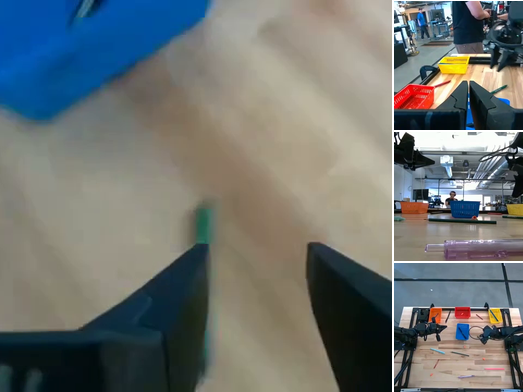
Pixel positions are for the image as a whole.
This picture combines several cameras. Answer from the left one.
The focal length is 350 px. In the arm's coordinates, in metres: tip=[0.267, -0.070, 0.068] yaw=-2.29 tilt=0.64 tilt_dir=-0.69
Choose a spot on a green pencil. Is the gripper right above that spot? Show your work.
Green pencil: pixel (202, 223)
Spot straight below the gripper: (251, 274)
Gap right in the picture ≈ -0.026 m
Gap up in the picture ≈ 0.027 m
Picture right, in the arm's axes = (cos(yaw), sin(yaw)) = (cos(-2.29), sin(-2.29)) = (-0.659, -0.752)
Picture up, in the arm's axes = (-sin(yaw), cos(yaw)) = (0.752, -0.659)
Move = gap right · picture right + gap up · picture up = -0.026 · (-0.659, -0.752) + 0.027 · (0.752, -0.659) = (0.037, 0.002) m
Goal = tip + move = (0.267, -0.070) + (0.037, 0.002) = (0.304, -0.068) m
Distance to move = √(0.037² + 0.002²) = 0.037 m
Lined up (within 0.02 m)? 0.037 ≥ 0.02, so no
